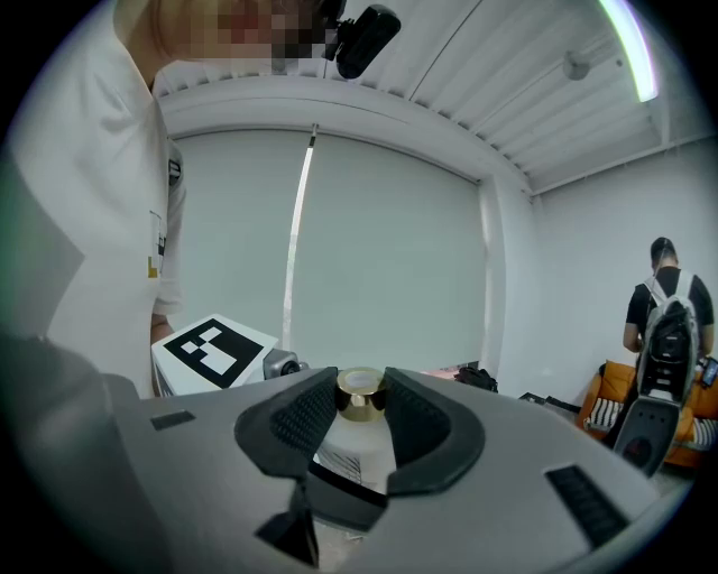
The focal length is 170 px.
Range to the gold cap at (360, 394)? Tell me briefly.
Looks like 99 millimetres.
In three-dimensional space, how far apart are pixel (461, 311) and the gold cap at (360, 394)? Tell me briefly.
Looks like 1572 millimetres.
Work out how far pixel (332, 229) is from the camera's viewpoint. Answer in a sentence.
Its depth is about 1102 millimetres.
